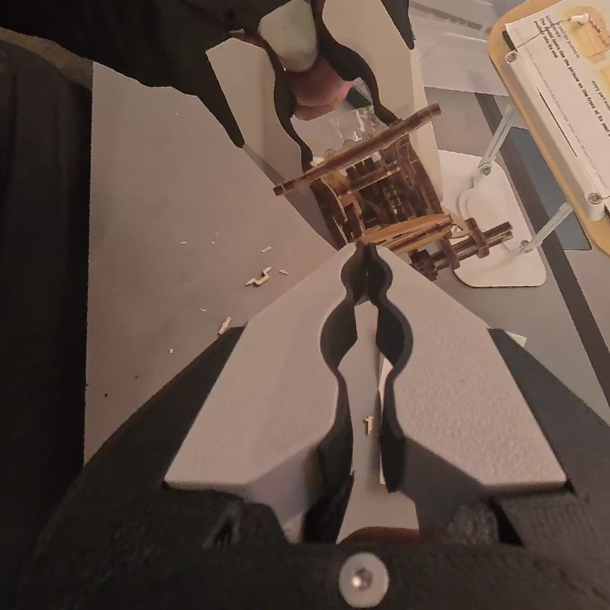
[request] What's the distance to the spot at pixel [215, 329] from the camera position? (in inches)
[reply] 15.7 inches
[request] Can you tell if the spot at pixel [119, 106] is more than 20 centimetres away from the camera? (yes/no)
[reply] yes
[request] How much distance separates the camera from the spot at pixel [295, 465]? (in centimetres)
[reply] 6.9 centimetres
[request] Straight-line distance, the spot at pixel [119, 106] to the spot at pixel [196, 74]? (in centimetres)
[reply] 33.5 centimetres
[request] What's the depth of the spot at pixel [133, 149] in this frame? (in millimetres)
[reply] 451 millimetres
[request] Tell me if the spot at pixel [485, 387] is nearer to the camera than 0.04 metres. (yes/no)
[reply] no
